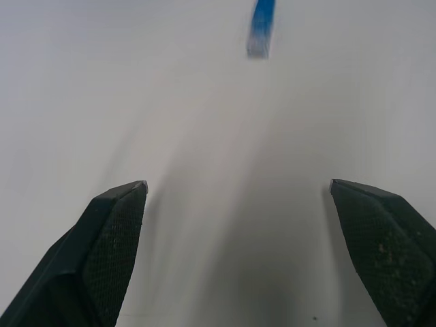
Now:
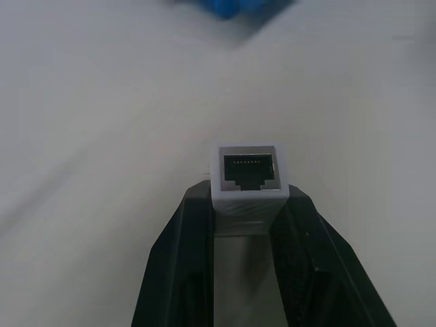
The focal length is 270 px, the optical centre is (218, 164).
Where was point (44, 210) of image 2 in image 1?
[67, 114]
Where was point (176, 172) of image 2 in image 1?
[139, 61]
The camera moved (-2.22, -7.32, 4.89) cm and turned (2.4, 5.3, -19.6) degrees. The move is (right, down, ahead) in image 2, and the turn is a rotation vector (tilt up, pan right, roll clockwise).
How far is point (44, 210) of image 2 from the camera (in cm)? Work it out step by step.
Match in image 1: (67, 114)
Lens distortion: small
With the camera's turn undone = (67, 114) rotated by (-2.4, -5.3, 19.6) degrees = (60, 69)
Disparity in y = 69 - 210 = -141 px
Pixels from centre = 69 - 164 = -95 px
Depth = (focal length * move down - pixels from centre * move ahead) / disparity = (270 * (-7.32) - (-95) * 4.89) / (-141) = (-1976.4 - (-464.55)) / (-141) = -1511.85 / (-141) = 10.7 cm
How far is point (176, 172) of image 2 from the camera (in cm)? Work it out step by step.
Match in image 1: (139, 61)
Lens distortion: small
With the camera's turn undone = (139, 61) rotated by (-2.4, -5.3, 19.6) degrees = (151, 46)
Disparity in y = 46 - 172 = -126 px
Pixels from centre = 46 - 164 = -118 px
Depth = (focal length * move down - pixels from centre * move ahead) / disparity = (270 * (-7.32) - (-118) * 4.89) / (-126) = (-1976.4 - (-577.02)) / (-126) = -1399.38 / (-126) = 11.1 cm
